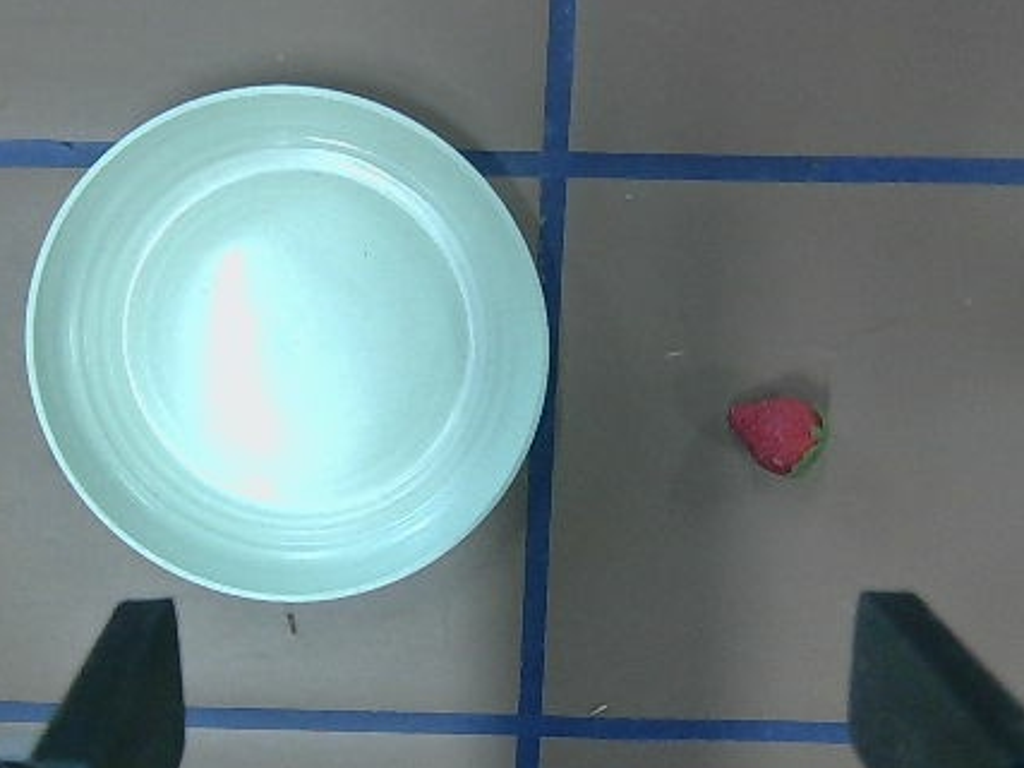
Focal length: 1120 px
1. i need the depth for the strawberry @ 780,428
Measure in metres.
0.425
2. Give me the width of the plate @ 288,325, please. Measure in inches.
7.7
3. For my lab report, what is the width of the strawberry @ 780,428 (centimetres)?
3.3
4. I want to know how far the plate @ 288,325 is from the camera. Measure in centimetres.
43.8
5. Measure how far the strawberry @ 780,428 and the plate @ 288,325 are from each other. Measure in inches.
7.6
